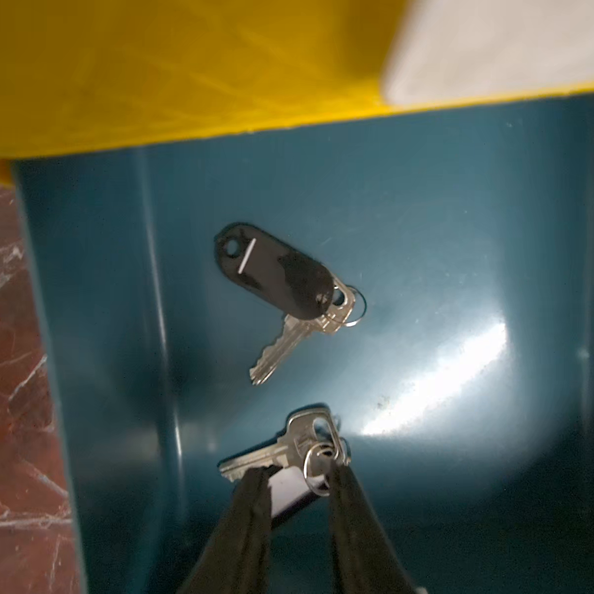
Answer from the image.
how far do the fingers have to go forward to get to the key at (298, 328)
Reply in plain English.
Answer: About 51 mm.
Along the tool's up/down axis, how far is the key at (298, 328) from the gripper's pointing line? Reply in plain English.
Answer: Around 17 mm up, I think.
